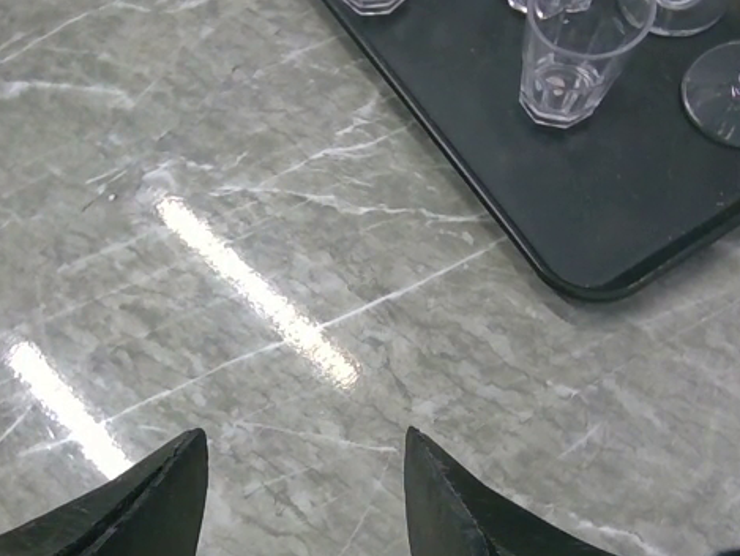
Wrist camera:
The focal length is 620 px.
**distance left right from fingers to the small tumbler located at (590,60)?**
14.7 cm to the right or so.

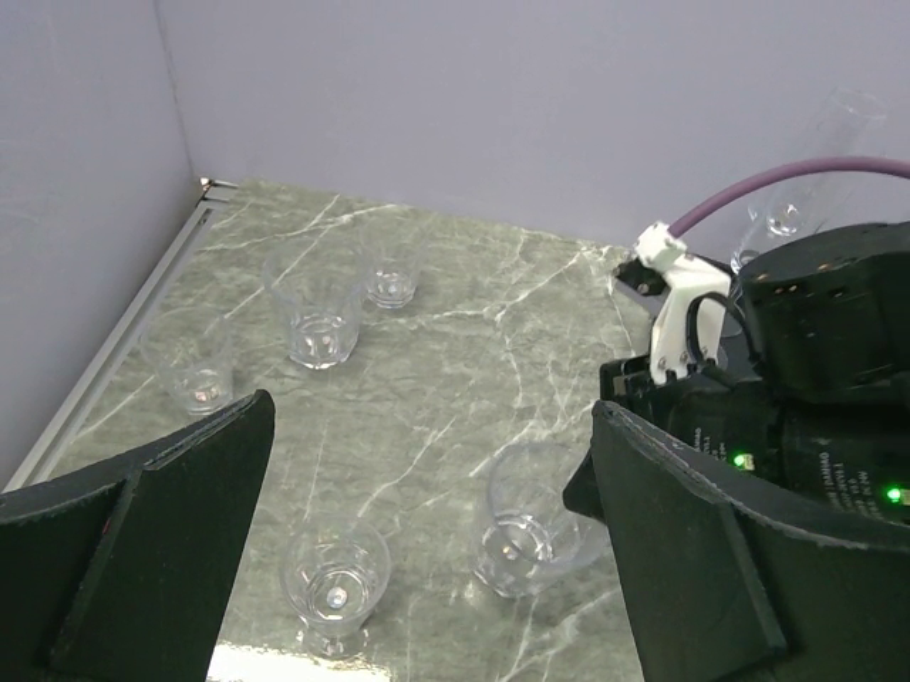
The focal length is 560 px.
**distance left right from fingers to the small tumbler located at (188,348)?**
22.9 cm to the left or so.

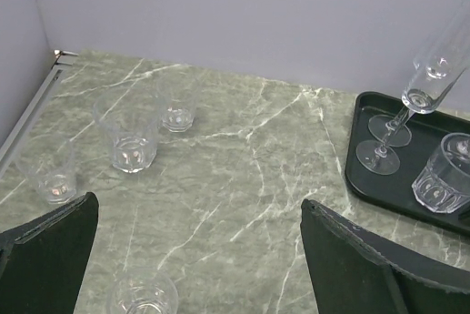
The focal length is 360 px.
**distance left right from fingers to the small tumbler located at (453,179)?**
31.1 cm to the right or so.

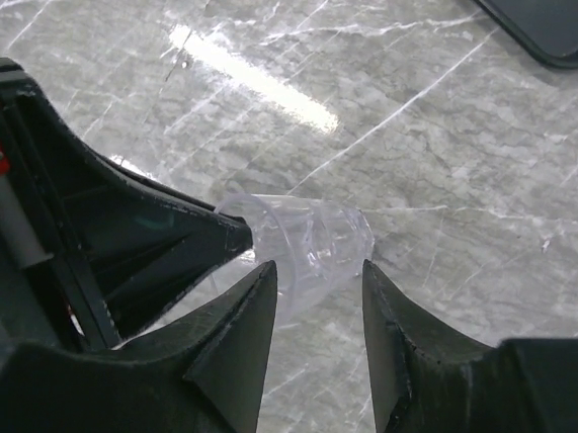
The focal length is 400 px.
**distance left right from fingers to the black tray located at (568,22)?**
18.3 cm to the right or so.

